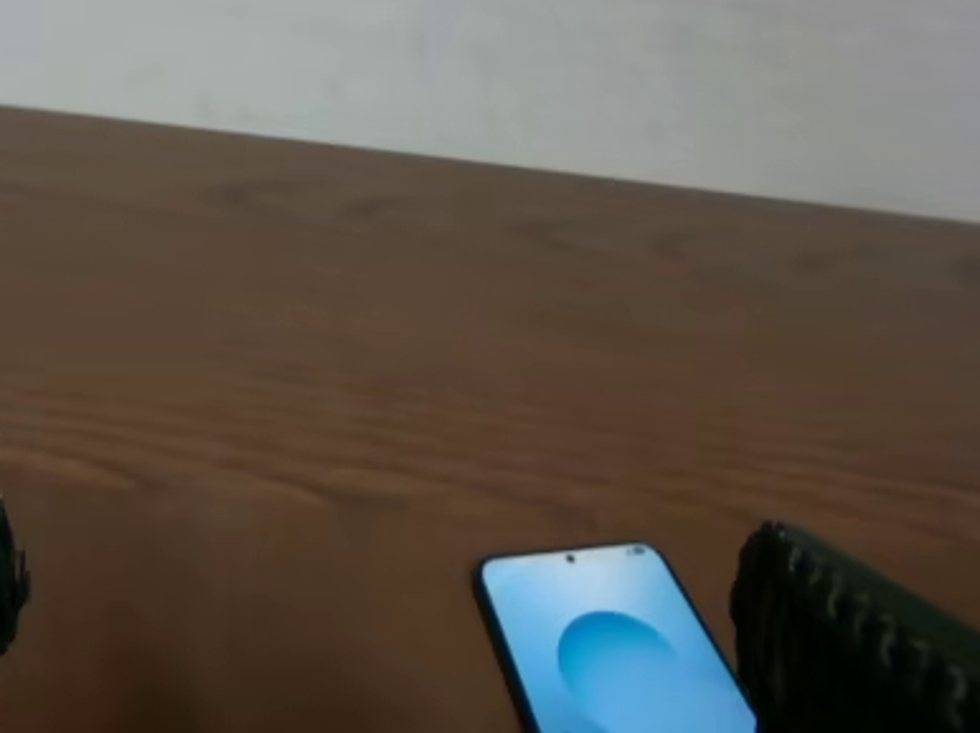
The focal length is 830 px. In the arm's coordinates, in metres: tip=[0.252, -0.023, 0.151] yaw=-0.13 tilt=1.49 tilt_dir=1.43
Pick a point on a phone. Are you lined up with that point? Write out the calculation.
Phone: pixel (615, 668)
Where the gripper would land if lowered vertically: below the image
Error right in the image ≈ 0.102 m
Error up in the image ≈ 0.099 m
Image right, in the arm's axes = (cos(yaw), sin(yaw)) = (cos(-0.13), sin(-0.13)) = (0.992, -0.130)
Image up, in the arm's axes = (-sin(yaw), cos(yaw)) = (0.130, 0.992)
Move = error right × image right + error up × image up = 0.102 × (0.992, -0.130) + 0.099 × (0.130, 0.992) = (0.114, 0.085) m
New position = tip + move = (0.252, -0.023) + (0.114, 0.085) = (0.366, 0.062) m
Length of the move = √(0.114² + 0.085²) = 0.142 m
Lined up (within 0.02 m)? 0.142 ≥ 0.02, so no
